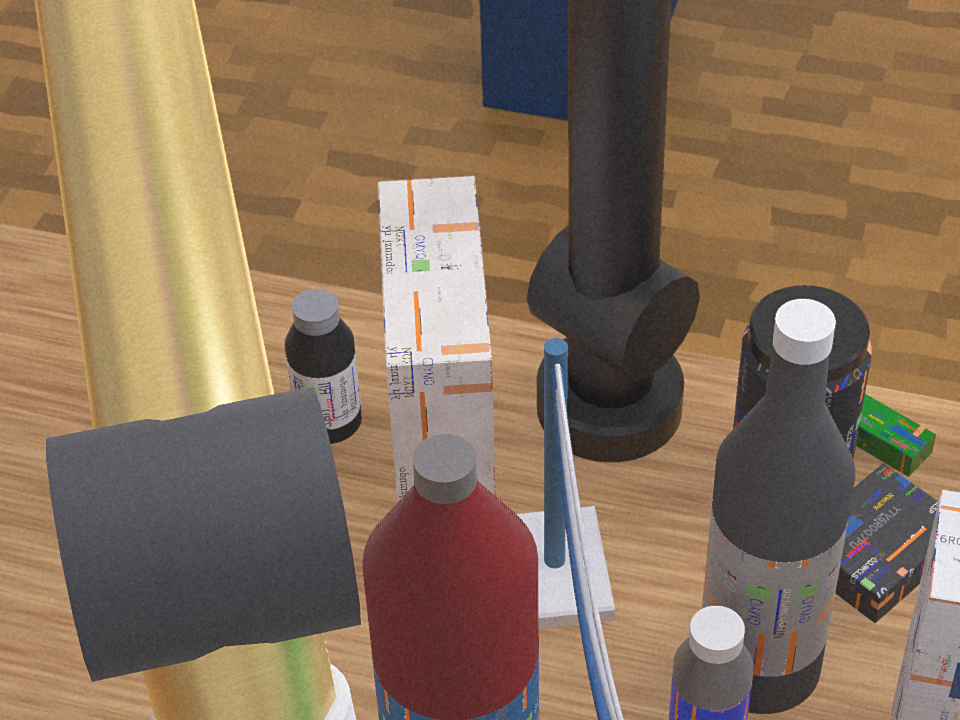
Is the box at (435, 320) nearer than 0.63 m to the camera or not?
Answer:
no
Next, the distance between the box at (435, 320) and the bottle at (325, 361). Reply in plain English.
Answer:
My estimate is 0.16 m.
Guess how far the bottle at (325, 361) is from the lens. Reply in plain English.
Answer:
Looks like 1.30 m.
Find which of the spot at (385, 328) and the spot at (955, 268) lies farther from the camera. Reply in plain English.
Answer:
The spot at (955, 268) is more distant.
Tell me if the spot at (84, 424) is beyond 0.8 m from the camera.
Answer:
yes
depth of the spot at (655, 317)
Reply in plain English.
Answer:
I'd estimate 1.26 m.
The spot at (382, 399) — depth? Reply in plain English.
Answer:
Looks like 1.38 m.
